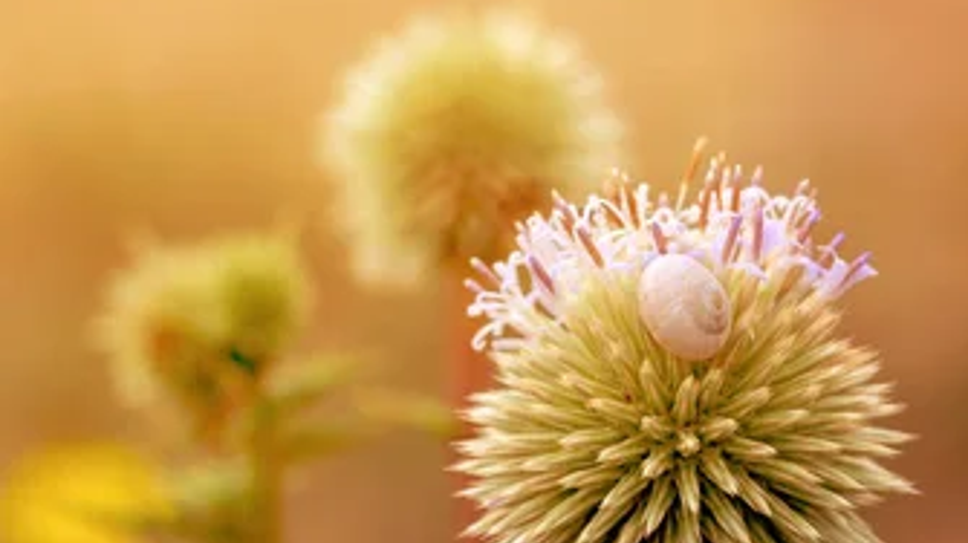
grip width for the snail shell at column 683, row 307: 0.8 centimeters
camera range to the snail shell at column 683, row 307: 26.7 centimeters
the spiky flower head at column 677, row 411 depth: 28.0 centimeters
